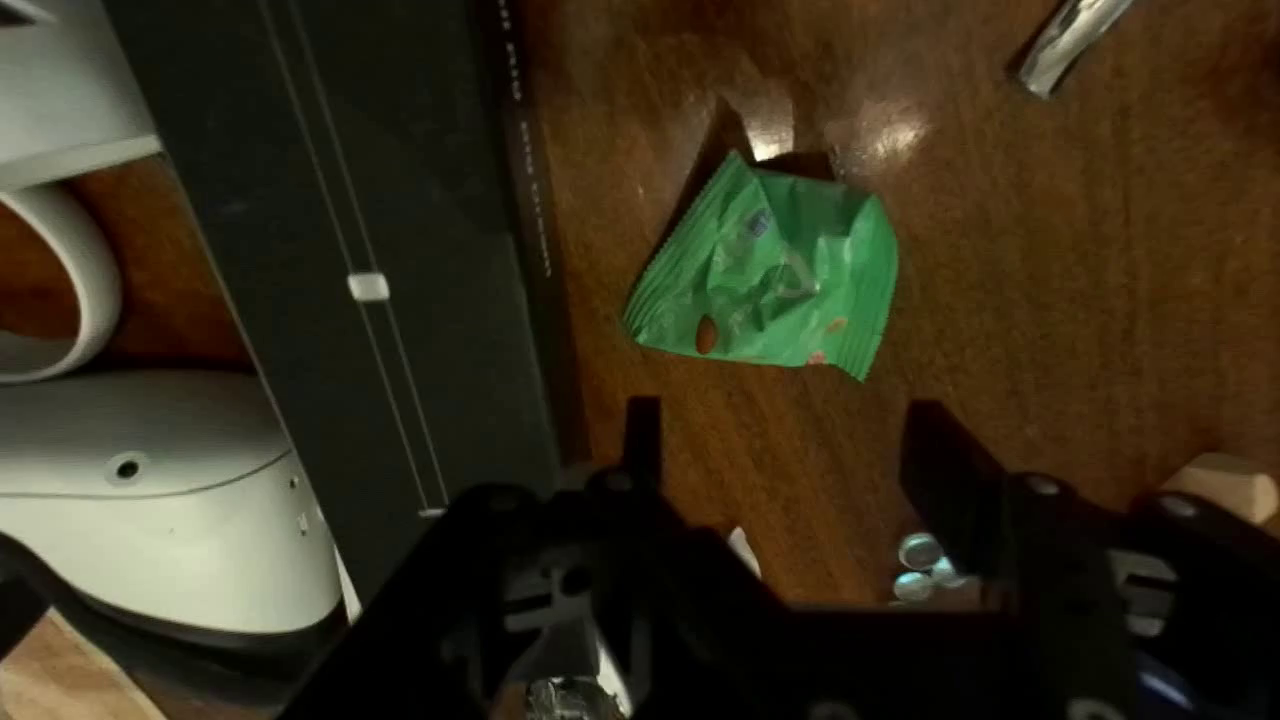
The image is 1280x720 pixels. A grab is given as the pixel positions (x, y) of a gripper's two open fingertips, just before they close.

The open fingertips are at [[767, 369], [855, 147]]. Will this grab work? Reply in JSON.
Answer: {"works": true}

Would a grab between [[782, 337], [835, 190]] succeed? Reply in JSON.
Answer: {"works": false, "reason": "too_narrow"}

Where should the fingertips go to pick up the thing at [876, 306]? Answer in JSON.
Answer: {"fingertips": [[765, 370], [798, 139]]}

